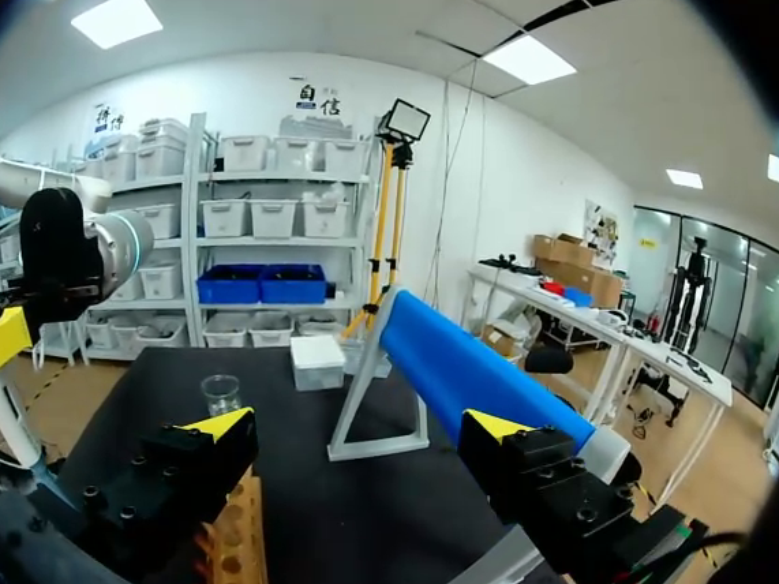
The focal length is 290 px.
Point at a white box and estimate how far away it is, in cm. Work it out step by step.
Pixel: (318, 358)
Opposite edges: (293, 365), (346, 359)
Apparent size = sqrt((346 - 293)^2 + (365 - 359)^2) = 53 px
Actual size ≈ 10.8 cm
Depth = focal length * actual size / apparent size = 290 * 10.8 / 53 = 59.1 cm
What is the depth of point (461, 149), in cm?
231.7
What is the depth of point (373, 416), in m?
0.508
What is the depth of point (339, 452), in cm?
40.0
